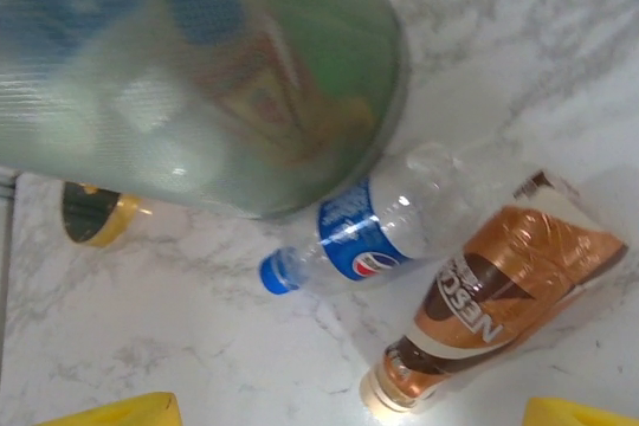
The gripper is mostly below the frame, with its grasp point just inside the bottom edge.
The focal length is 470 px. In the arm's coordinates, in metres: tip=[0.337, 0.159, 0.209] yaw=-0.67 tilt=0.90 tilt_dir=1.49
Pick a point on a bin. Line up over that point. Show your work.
Bin: pixel (184, 71)
Where the gripper would land: (562, 392)
Error right in the image ≈ -0.105 m
Error up in the image ≈ 0.137 m
Image right, in the arm's axes = (cos(yaw), sin(yaw)) = (cos(-0.67), sin(-0.67)) = (0.784, -0.621)
Image up, in the arm's axes = (-sin(yaw), cos(yaw)) = (0.621, 0.784)
Move = error right × image right + error up × image up = -0.105 × (0.784, -0.621) + 0.137 × (0.621, 0.784) = (0.003, 0.173) m
Goal = tip + move = (0.337, 0.159) + (0.003, 0.173) = (0.340, 0.332) m
Length of the move = √(0.003² + 0.173²) = 0.173 m
Lined up before the move (within 0.02 m)? 0.173 ≥ 0.02, so no
